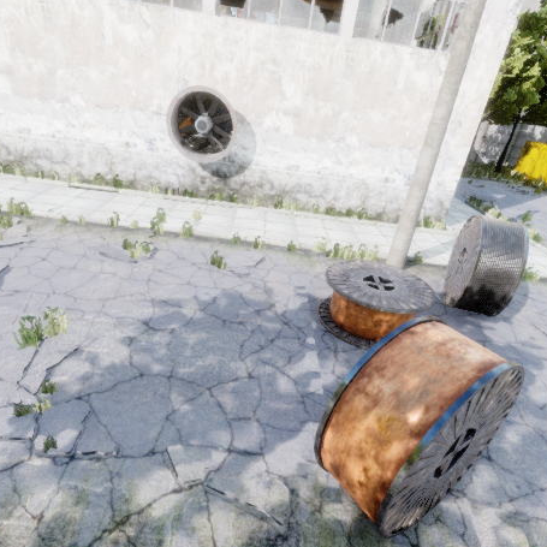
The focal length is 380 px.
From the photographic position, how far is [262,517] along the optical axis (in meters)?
3.81

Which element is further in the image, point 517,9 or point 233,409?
point 517,9

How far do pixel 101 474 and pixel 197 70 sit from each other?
11984 millimetres

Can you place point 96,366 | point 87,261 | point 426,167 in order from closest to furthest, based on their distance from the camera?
point 96,366, point 87,261, point 426,167

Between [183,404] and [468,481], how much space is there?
376 centimetres

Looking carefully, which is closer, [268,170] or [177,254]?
[177,254]

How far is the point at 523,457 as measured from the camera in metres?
5.00

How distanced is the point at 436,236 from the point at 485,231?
6.32 metres

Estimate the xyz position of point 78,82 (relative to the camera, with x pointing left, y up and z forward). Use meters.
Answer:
(6.11, 5.92, 12.66)

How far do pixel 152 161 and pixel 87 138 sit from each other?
2.18m

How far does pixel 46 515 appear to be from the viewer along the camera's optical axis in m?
3.58

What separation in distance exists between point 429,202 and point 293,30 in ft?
23.7

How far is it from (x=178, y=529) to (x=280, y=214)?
1111cm

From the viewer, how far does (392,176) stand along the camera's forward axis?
45.6ft

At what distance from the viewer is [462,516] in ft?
13.5

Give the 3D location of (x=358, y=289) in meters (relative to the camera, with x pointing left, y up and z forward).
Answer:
(-1.56, -0.31, 7.03)

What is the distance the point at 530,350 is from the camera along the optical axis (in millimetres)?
7559

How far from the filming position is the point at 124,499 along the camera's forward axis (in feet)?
12.5

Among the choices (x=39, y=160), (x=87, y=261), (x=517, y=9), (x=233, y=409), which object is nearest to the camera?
(x=233, y=409)

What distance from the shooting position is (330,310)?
767 centimetres

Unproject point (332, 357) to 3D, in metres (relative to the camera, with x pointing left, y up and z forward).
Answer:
(-1.01, -1.47, 6.49)

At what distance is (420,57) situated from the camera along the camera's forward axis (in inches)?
489

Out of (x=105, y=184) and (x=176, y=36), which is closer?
(x=176, y=36)
